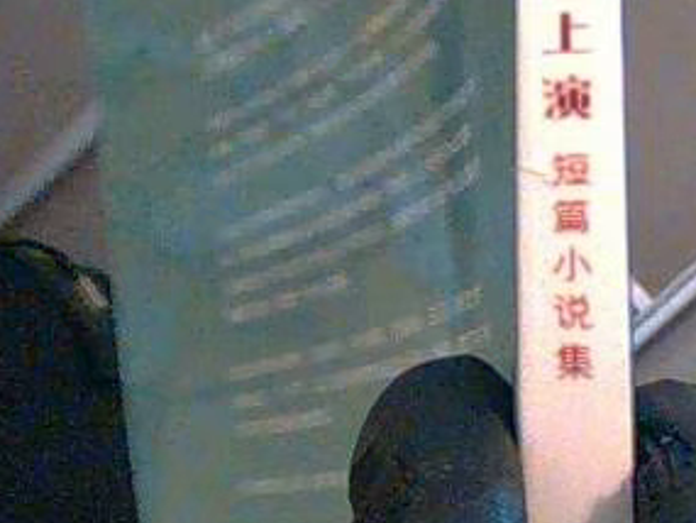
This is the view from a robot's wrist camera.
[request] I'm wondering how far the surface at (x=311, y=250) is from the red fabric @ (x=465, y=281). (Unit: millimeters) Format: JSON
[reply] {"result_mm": null}
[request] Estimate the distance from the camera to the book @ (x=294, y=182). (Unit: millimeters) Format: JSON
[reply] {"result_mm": 171}
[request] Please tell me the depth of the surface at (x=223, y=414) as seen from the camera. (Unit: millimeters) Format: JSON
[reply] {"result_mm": 175}
